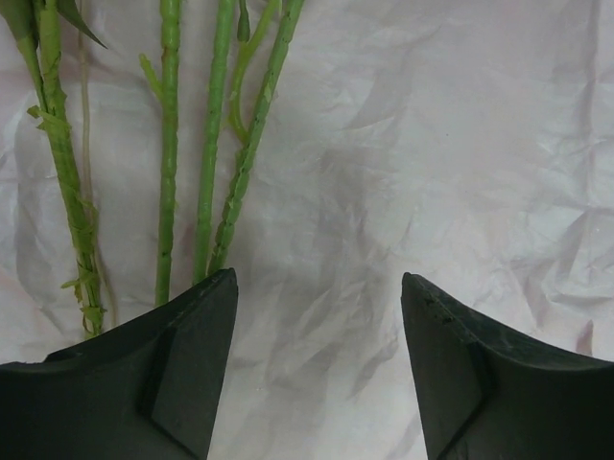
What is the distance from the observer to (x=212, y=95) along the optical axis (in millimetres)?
148

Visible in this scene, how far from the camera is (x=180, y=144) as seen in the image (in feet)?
0.50

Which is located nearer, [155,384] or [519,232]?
[155,384]

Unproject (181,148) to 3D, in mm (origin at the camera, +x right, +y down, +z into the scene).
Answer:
(-45, -30, 153)

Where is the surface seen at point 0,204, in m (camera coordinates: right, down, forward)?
(-0.109, -0.009, 0.151)

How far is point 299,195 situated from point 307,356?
0.07 meters

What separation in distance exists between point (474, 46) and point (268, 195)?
0.325ft

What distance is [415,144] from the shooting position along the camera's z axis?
0.16 meters

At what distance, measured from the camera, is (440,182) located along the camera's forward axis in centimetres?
16.4

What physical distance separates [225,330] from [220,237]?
1.43 inches

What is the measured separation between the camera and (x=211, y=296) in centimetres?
12.0

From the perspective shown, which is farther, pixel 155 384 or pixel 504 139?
pixel 504 139

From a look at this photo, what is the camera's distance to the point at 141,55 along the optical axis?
14.7 centimetres

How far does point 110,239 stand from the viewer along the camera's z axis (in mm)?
156

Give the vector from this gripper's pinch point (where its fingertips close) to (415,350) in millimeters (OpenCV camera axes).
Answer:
(31, 19, -21)

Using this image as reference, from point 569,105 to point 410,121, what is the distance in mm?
66

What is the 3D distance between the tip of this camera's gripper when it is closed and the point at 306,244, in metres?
0.02

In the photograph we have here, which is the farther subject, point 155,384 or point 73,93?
point 73,93

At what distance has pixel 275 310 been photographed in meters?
0.17

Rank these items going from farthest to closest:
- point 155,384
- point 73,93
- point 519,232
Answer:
point 519,232 → point 73,93 → point 155,384

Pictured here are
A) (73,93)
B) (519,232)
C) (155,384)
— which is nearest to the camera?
(155,384)

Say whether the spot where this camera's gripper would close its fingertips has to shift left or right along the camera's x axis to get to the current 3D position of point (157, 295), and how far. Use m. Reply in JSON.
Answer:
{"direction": "left", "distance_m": 0.060}

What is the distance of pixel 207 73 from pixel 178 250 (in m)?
0.07

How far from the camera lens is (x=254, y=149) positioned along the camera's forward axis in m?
0.15

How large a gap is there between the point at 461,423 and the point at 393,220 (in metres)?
0.09

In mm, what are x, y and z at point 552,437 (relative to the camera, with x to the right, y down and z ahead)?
(34, 29, 56)

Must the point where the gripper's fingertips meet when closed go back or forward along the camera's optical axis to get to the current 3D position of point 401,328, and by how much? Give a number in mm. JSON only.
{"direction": "forward", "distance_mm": 23}
